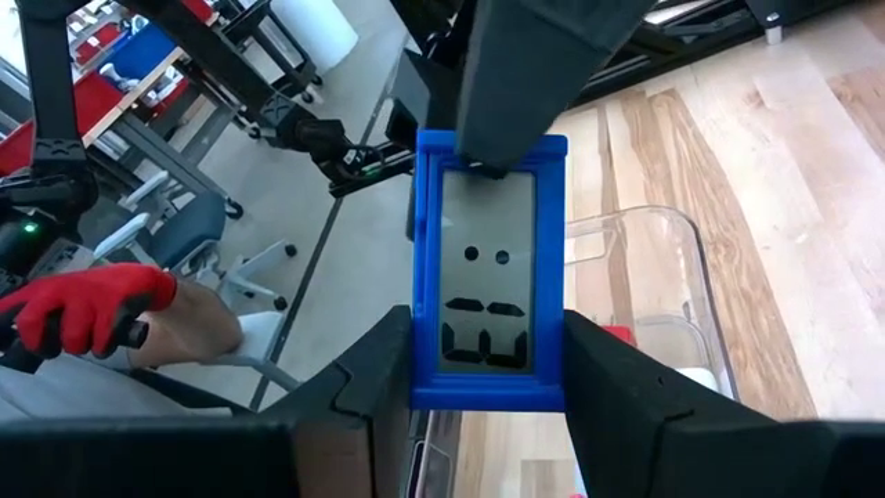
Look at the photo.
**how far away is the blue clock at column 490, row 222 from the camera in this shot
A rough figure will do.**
roughly 4 in

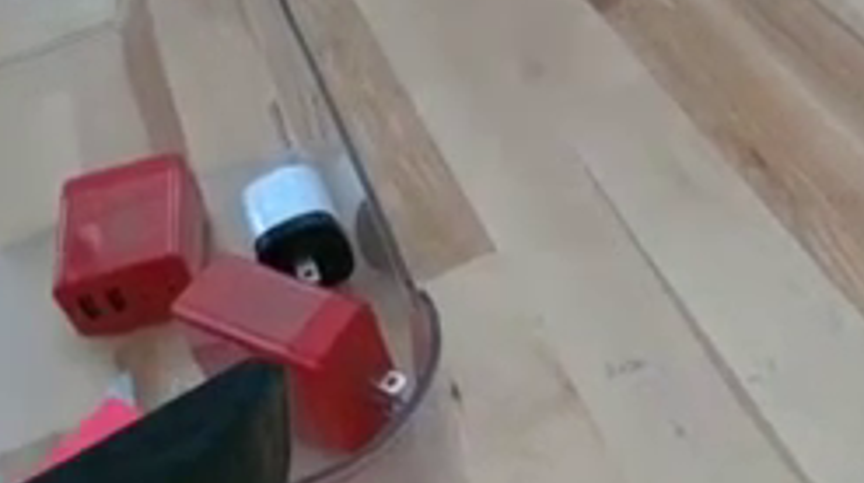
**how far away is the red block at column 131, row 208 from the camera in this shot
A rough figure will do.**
roughly 15 in

